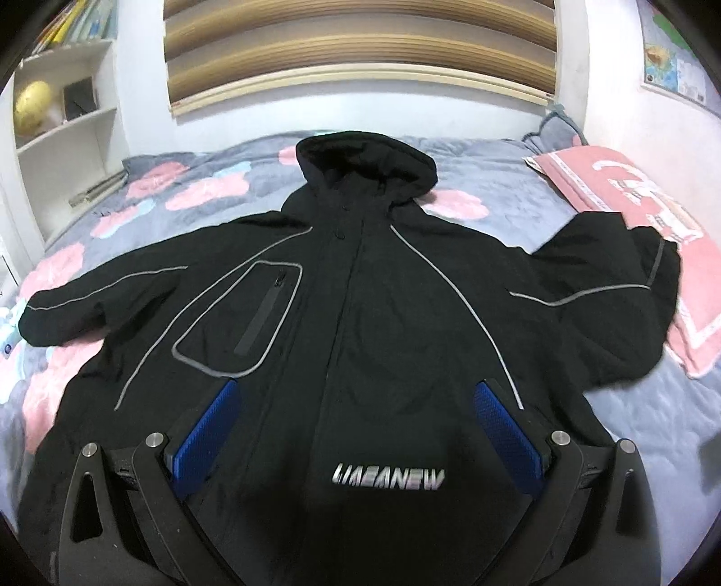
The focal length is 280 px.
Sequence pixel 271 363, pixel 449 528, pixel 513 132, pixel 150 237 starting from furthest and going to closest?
pixel 513 132, pixel 150 237, pixel 271 363, pixel 449 528

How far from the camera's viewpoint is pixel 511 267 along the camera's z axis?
32.1 centimetres

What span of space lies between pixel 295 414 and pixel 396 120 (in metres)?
0.939

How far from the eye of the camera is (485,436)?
0.575ft

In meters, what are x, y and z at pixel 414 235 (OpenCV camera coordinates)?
(0.076, -0.092, 0.383)

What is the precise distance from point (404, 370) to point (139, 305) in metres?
0.316

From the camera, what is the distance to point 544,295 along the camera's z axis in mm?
270

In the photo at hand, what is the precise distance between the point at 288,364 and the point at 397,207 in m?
0.304

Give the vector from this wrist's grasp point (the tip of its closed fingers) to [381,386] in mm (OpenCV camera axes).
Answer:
(16, 34, 90)

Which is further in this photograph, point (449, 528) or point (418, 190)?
point (418, 190)

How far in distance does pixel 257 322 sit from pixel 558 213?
629mm

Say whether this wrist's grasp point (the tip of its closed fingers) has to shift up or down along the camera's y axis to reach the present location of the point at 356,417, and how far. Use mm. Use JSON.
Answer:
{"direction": "down", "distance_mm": 53}

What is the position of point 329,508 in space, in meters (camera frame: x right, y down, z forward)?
(-0.020, 0.136, 0.144)

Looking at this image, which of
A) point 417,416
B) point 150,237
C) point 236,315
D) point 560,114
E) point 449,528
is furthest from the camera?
point 560,114

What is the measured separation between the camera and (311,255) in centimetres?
35.9

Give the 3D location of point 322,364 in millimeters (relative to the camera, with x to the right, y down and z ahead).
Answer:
(-33, 56, 237)

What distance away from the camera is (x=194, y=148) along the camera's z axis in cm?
84.4

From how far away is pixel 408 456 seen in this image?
171mm

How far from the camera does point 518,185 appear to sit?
1.897 feet

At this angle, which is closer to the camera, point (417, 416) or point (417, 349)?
point (417, 416)

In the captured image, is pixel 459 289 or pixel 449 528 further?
pixel 459 289

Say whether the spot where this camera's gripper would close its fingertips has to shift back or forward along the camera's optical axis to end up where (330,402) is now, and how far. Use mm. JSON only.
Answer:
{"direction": "forward", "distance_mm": 80}

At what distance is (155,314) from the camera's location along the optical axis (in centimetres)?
27.8

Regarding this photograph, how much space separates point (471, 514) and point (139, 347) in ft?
1.157

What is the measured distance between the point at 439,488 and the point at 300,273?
0.271 m

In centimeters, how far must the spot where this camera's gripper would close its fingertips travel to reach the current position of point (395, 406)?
9.2

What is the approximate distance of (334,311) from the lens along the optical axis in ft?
0.937
